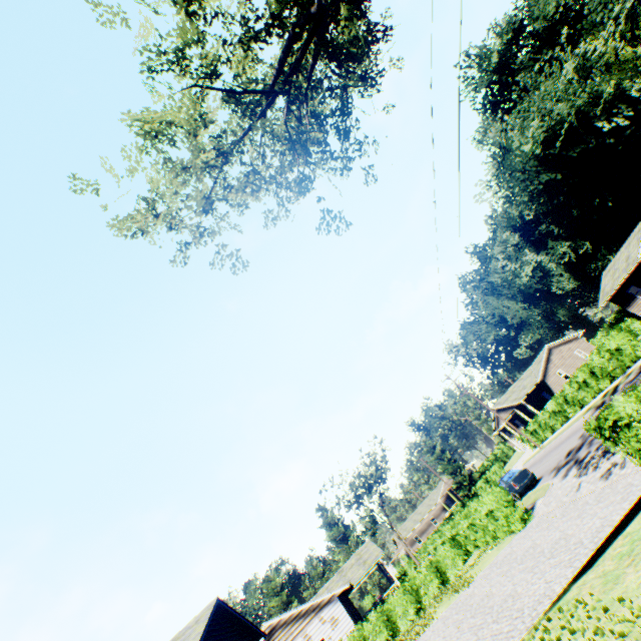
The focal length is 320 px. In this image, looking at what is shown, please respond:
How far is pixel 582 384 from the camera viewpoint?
28297mm

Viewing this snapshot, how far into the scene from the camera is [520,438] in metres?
39.8

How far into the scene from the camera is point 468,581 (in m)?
15.2

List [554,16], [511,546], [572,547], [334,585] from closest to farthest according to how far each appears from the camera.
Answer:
[572,547], [511,546], [334,585], [554,16]

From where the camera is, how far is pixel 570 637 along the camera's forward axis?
5789 millimetres

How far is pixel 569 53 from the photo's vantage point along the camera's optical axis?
43.9 meters

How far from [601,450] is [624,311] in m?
59.0

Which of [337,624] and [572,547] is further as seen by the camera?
[337,624]

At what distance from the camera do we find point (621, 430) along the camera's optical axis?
9.36 meters

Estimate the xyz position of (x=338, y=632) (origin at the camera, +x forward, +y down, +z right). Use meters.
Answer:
(23.03, 22.42, 1.26)

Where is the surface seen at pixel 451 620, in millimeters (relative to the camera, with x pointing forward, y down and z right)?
(12344, 11553, 5034)

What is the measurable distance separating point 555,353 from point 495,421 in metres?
13.2

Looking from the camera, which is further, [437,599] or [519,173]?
[519,173]

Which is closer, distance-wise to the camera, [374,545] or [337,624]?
[337,624]

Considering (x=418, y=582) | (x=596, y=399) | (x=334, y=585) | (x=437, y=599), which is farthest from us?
(x=334, y=585)

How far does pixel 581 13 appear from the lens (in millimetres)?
40750

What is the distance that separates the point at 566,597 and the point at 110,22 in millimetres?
19670

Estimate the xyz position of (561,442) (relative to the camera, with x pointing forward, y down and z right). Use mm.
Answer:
(26281, 9979, 19752)

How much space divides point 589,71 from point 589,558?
55.5 metres

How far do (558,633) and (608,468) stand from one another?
901 cm

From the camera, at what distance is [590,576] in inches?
283

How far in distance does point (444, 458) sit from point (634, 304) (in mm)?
36295

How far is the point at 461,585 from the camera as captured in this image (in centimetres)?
1555
